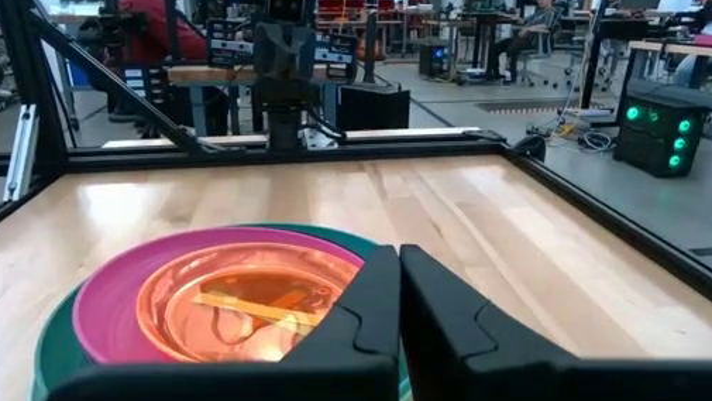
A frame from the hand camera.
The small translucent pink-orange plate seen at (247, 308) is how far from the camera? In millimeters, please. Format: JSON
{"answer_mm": 300}
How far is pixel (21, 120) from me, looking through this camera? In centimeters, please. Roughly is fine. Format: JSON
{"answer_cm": 64}
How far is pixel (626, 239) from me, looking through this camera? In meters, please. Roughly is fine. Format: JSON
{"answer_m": 0.49}
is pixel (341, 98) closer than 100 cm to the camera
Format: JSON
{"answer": false}
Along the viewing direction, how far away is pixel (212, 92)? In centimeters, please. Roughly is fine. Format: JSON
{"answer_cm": 204}
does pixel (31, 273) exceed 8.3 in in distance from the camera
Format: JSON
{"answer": true}
